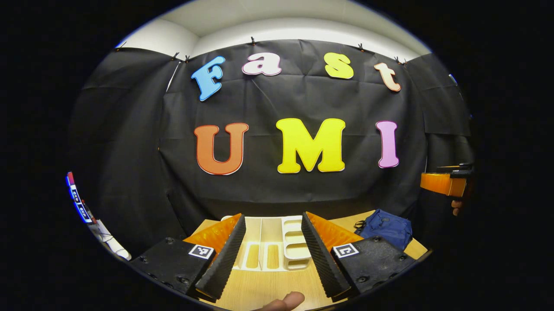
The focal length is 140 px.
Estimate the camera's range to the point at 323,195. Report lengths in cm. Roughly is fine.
62 centimeters
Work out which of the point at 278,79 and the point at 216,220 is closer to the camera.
the point at 278,79
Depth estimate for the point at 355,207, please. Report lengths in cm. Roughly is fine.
64 centimeters
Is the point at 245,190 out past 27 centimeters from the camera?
yep
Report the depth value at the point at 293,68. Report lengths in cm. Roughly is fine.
59 centimeters
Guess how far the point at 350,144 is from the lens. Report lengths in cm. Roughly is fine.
59 centimeters
